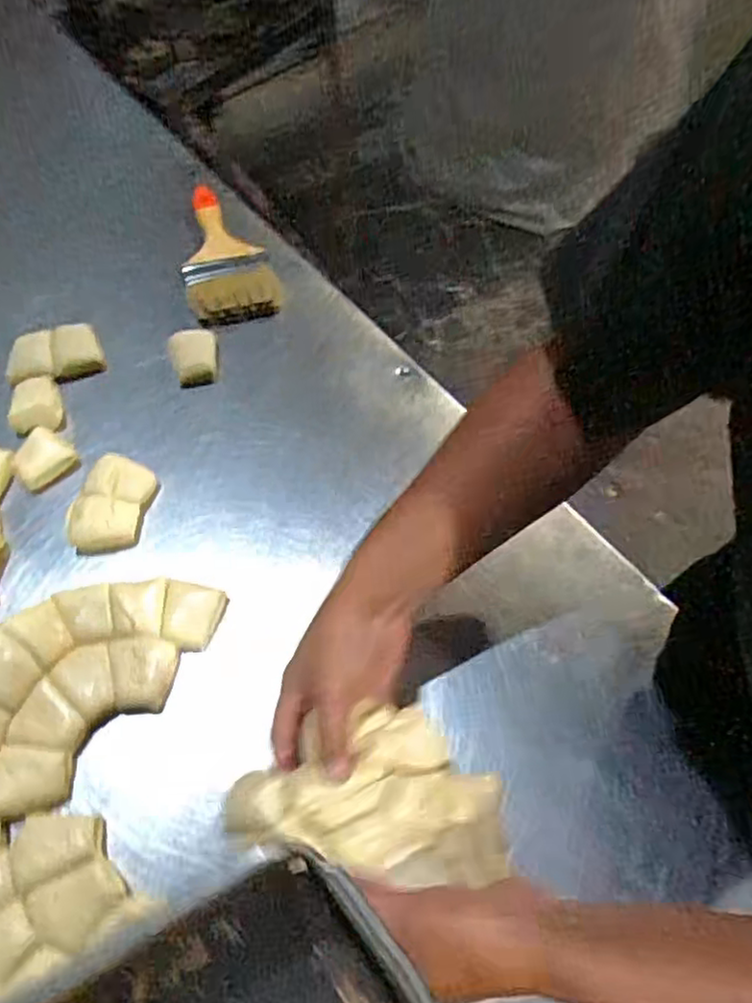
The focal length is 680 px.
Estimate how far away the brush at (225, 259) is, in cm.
75.7
